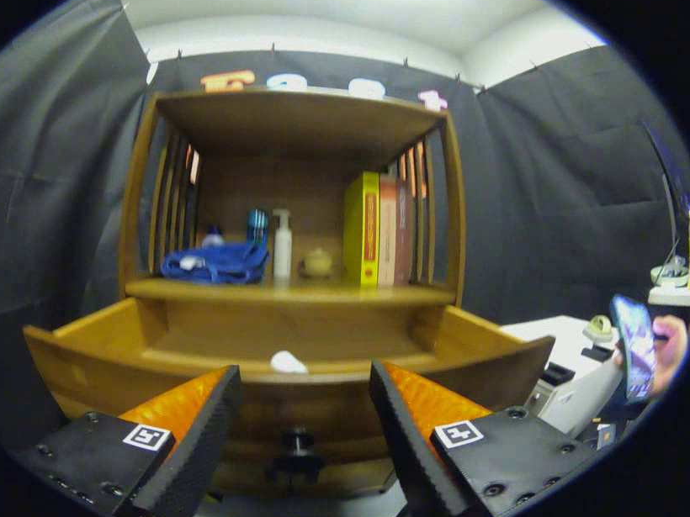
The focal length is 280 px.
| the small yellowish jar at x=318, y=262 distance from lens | 67 centimeters |
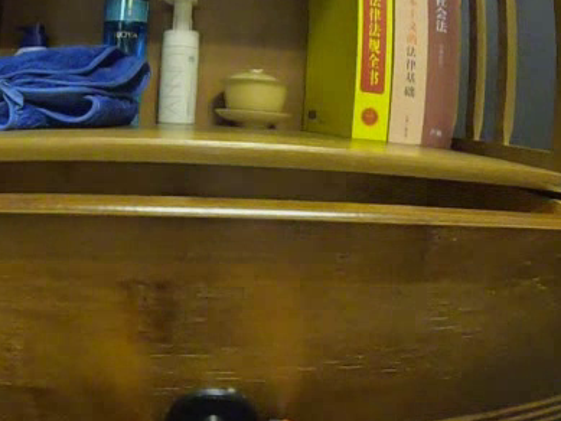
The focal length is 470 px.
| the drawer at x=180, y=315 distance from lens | 13 centimeters |
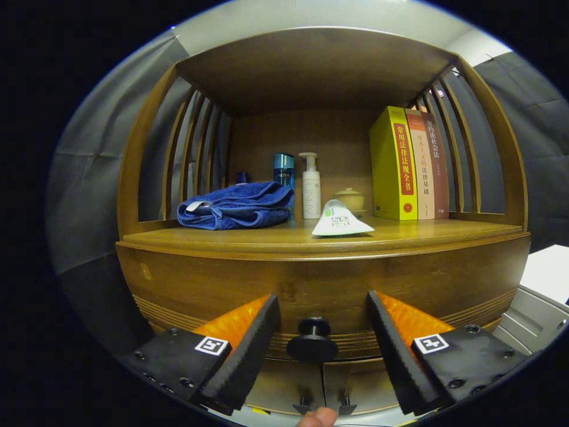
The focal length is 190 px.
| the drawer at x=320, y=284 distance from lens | 14 centimeters |
